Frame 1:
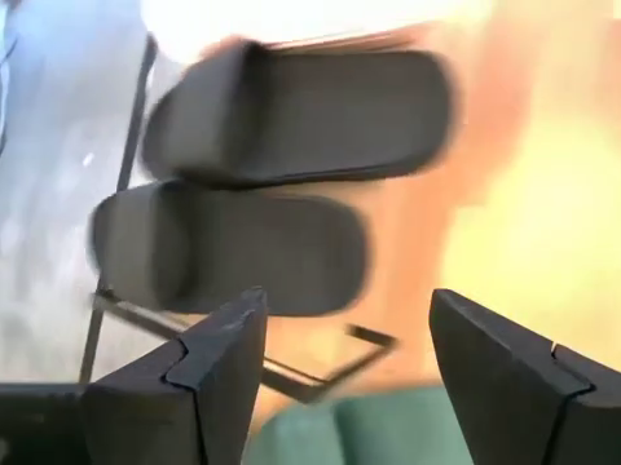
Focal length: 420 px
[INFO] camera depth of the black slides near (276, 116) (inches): 10.5
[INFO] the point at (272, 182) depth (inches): 10.2
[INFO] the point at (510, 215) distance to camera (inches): 14.2
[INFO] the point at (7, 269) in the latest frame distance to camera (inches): 83.7
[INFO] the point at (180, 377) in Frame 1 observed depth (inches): 2.4
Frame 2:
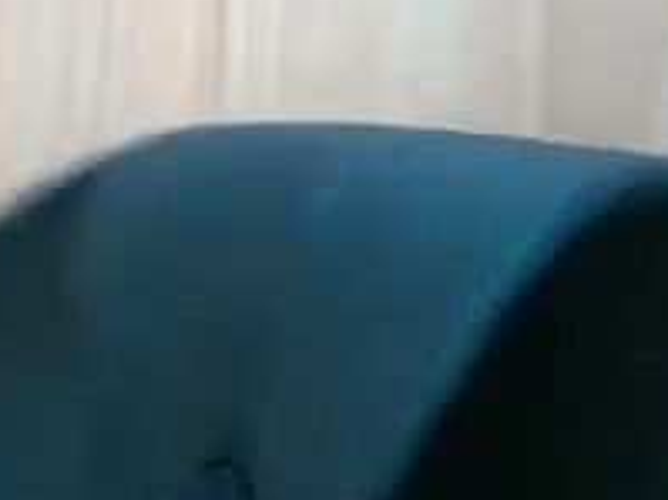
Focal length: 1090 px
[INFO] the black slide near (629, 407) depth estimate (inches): 5.8
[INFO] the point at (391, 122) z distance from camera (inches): 6.1
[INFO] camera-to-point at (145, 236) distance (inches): 5.5
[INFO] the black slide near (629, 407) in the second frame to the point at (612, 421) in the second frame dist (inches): 0.1
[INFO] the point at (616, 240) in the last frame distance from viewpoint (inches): 5.8
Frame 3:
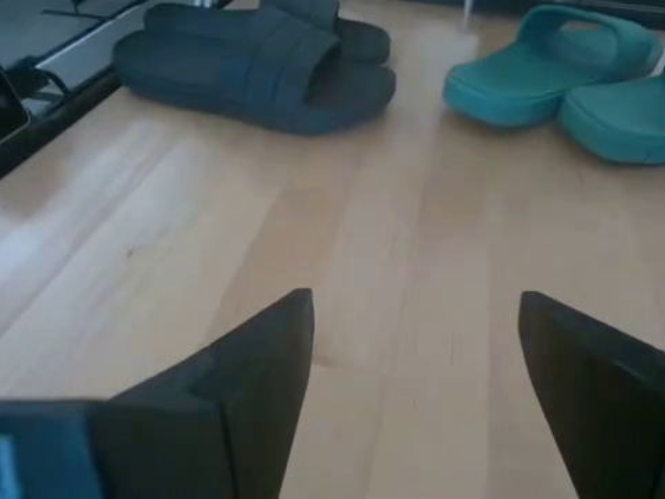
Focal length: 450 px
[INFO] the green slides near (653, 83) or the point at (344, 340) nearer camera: point at (344, 340)
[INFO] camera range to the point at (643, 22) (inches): 20.3
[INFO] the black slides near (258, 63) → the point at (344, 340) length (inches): 8.9
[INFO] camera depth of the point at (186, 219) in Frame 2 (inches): 5.3
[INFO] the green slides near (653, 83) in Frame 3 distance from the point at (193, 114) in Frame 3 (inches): 15.3
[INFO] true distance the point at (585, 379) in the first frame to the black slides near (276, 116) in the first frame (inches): 9.2
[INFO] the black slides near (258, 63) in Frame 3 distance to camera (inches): 13.6
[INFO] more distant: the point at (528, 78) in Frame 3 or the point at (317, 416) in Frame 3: point at (528, 78) in Frame 3
